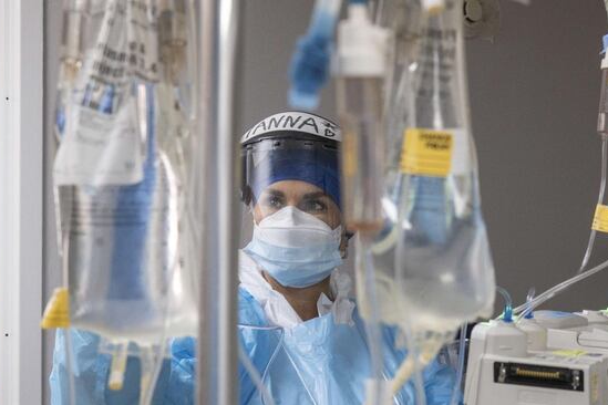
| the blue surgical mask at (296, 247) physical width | 0.15 metres |
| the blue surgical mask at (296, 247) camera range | 1.88 metres |
